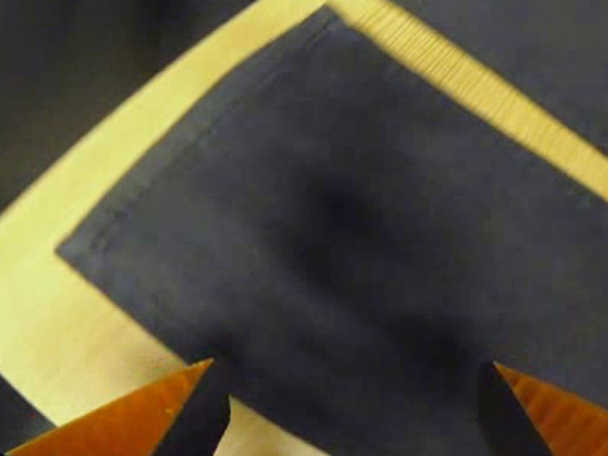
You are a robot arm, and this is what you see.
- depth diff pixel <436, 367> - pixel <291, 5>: -0.057 meters.
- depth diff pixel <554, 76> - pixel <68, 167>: 0.043 meters.
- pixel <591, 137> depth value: 0.258 meters.
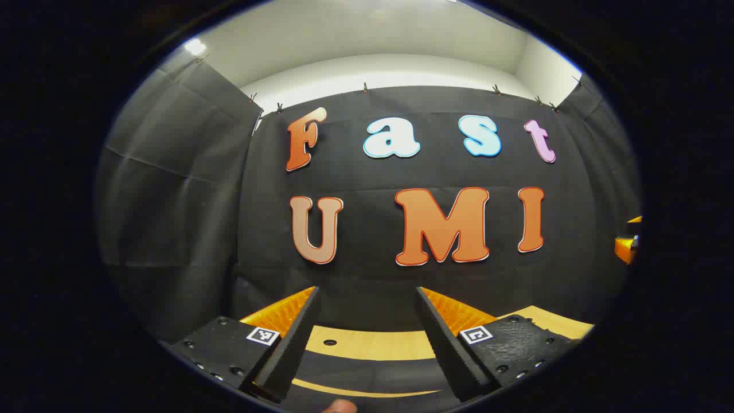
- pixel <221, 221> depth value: 0.710 meters.
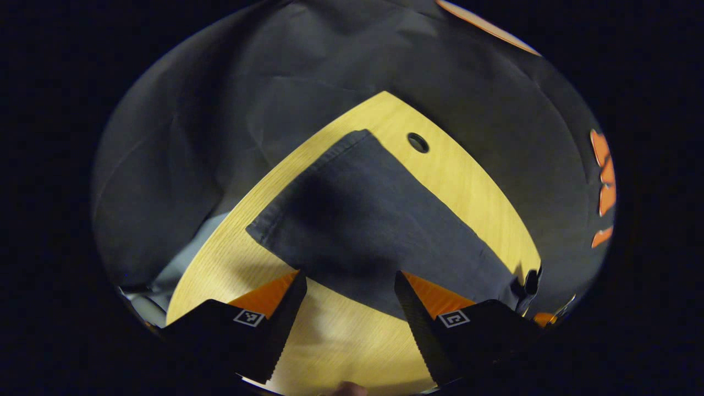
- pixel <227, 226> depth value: 0.130 meters.
